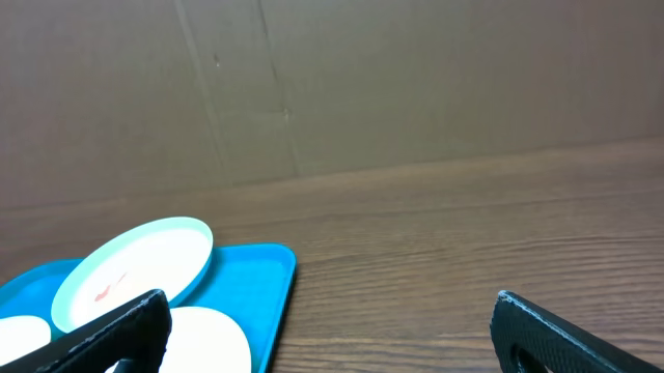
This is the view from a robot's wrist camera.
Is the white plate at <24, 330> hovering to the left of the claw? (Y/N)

Y.

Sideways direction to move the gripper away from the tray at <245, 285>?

Right.

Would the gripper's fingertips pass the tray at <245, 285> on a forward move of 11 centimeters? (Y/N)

N.

